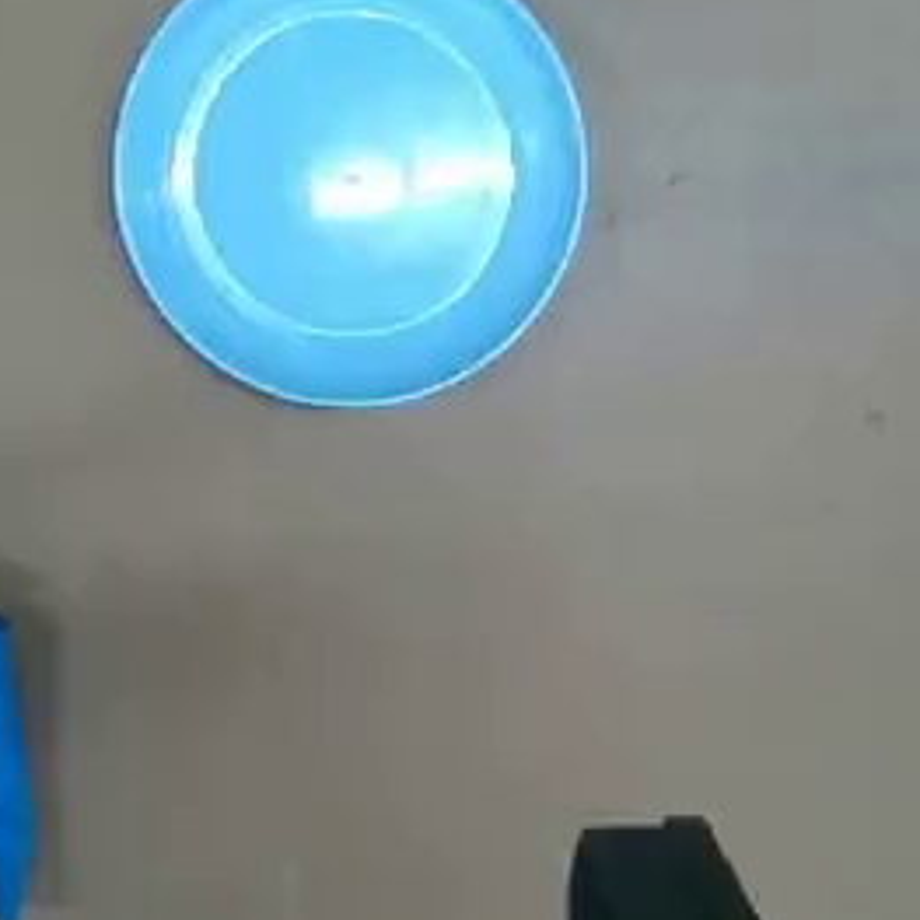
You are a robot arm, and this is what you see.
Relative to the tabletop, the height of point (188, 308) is 0.6 inches.
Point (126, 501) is 0.0 inches above the tabletop.
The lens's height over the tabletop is 23.5 inches.
